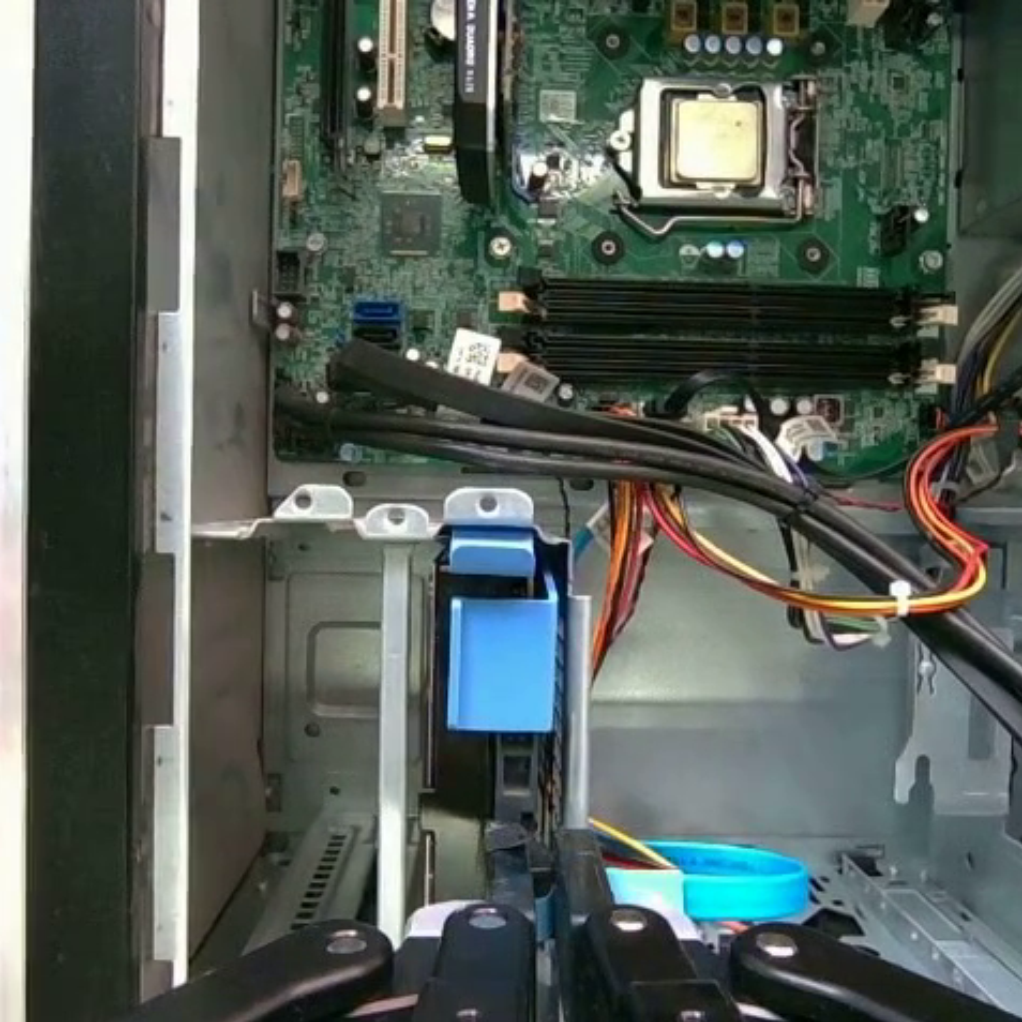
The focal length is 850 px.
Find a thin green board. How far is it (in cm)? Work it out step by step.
Pixel: (883, 97)
Edge pixels: (303, 196), (948, 196)
Span in the image = 948 − 303 = 645 px
Physical span ≈ 23.7 cm
Depth = focal length × physical span ÷ span in the image = 850 × 23.7 ÷ 645 = 31.2 cm
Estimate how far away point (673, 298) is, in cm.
30.2
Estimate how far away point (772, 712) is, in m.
0.33
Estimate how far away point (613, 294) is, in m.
0.30
